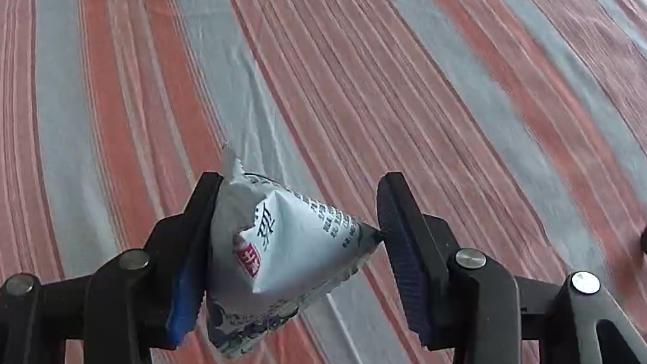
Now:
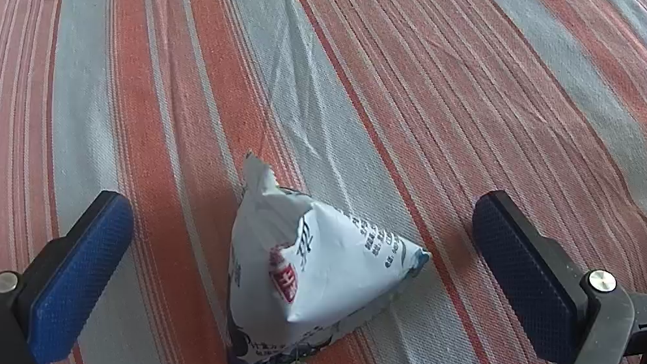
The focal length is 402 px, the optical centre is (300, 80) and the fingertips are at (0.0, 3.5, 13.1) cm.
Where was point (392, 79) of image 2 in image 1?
[346, 151]
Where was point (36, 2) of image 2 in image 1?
[8, 62]
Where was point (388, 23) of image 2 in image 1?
[342, 96]
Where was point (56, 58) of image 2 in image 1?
[39, 129]
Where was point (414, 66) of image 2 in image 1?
[364, 138]
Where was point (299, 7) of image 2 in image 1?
[262, 81]
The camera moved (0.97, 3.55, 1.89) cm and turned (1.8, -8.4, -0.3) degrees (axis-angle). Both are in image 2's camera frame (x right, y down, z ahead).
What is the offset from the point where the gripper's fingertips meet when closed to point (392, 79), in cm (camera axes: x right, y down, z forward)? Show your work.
In image 1: (346, 151)
Lens distortion: small
Without the rotation = (346, 151) rotated by (-1.8, 8.4, 0.3) degrees = (407, 167)
Shift in y = 167 - 79 = 88 px
Pixels from centre = 167 - 80 = 87 px
Depth = (focal length × move down - pixels from centre × move ahead) / shift = (402 × 3.55 - 87 × 1.89) / 88 = (1427.1 - 164.43) / 88 = 1262.67 / 88 = 14.3 cm
Right of the camera = (x - centre x) × depth / focal length = (392 - 300) × 14.3 / 402 = 3.3 cm
Down from the camera = (y - centre y) × depth / focal length = (79 - 80) × 14.3 / 402 = 0.0 cm
From the fingertips = (right, down, depth) - fingertips = (3.3, 0.0, 14.3) - (0.0, 3.5, 13.1) = (3.3, -3.5, 1.2) cm
Is that point where the fingertips would close? no
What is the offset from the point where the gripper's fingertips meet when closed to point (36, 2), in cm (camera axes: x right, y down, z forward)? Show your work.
In image 1: (8, 62)
Lens distortion: too large to triangulate
Estimated depth ≈ 17.0 cm
Right of the camera ≈ -13.5 cm
Down from the camera ≈ -4.0 cm
From the fingertips = (right, down, depth) - fingertips = (-13.5, -4.0, 17.0) - (0.0, 3.5, 13.1) = (-13.5, -7.5, 3.9) cm
Is that point where the fingertips would close? no
